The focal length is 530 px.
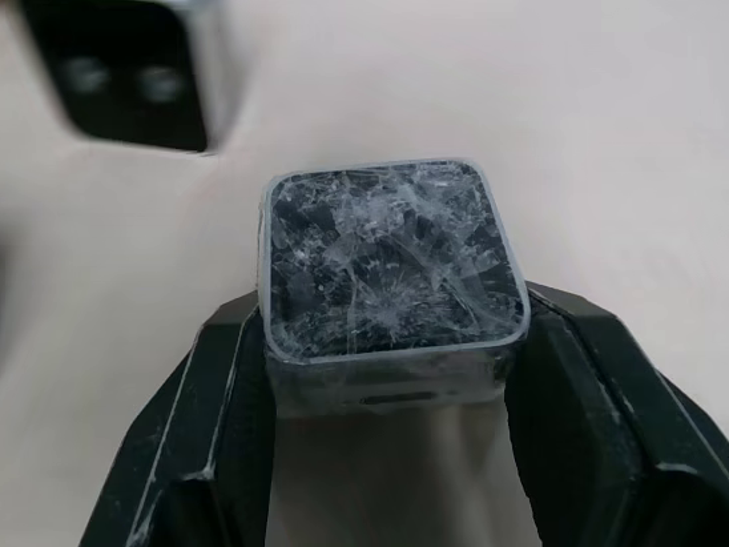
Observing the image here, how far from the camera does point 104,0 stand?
0.111 metres

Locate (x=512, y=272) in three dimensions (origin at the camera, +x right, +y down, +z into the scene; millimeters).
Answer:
(23, 0, 83)

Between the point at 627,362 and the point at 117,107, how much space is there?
12.7 cm

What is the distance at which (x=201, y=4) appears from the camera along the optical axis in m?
0.115

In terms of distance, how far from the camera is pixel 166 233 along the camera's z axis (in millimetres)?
124

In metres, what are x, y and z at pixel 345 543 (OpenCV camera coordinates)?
(-0.003, 0.044, 0.084)

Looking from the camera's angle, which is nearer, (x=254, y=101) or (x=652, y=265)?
(x=652, y=265)

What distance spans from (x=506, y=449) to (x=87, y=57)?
12.6cm

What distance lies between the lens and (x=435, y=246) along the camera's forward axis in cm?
8.5

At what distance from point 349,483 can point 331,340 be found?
0.094 feet

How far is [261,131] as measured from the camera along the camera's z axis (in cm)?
14.7

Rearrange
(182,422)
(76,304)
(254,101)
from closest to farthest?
(182,422), (76,304), (254,101)

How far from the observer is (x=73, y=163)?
0.449 feet

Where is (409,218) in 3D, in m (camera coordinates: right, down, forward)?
(0.007, -0.009, 0.088)

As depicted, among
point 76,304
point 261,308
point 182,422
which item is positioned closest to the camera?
point 182,422

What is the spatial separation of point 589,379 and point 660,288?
70mm

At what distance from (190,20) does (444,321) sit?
0.292 feet

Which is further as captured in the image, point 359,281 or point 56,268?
point 56,268

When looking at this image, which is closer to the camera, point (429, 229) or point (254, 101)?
point (429, 229)

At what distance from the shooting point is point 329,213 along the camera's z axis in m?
0.089

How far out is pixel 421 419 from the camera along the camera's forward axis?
0.319 feet

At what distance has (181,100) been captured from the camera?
0.421ft
